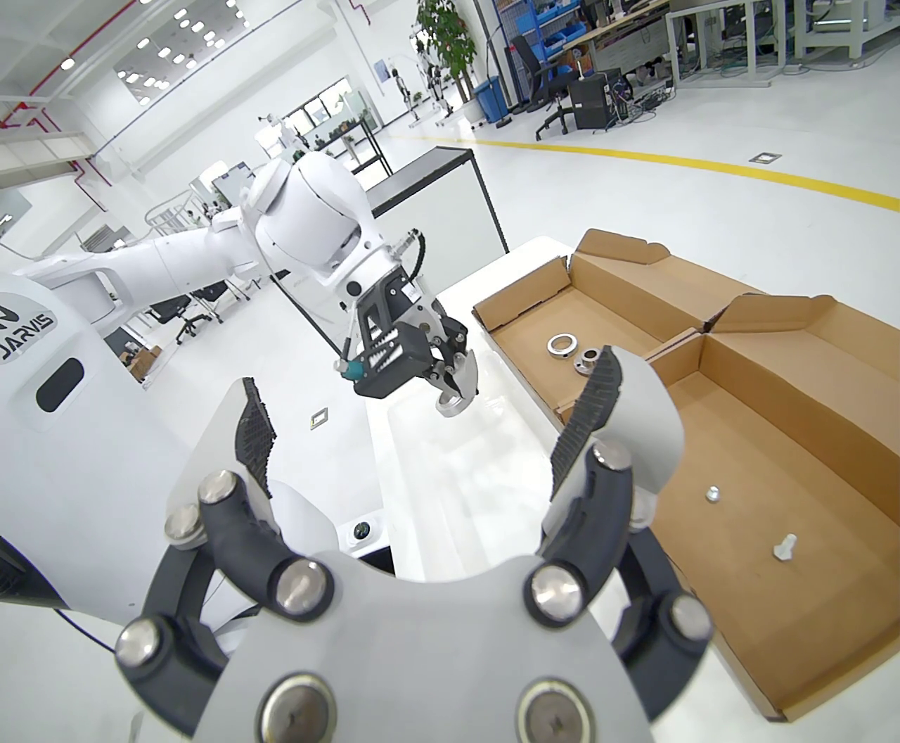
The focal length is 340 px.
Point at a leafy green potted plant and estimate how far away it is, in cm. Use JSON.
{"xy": [451, 35], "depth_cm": 423.1}
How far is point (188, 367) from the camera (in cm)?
354.6
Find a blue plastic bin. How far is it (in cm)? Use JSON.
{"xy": [491, 94], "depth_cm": 429.1}
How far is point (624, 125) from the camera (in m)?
2.860
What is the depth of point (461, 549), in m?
0.435
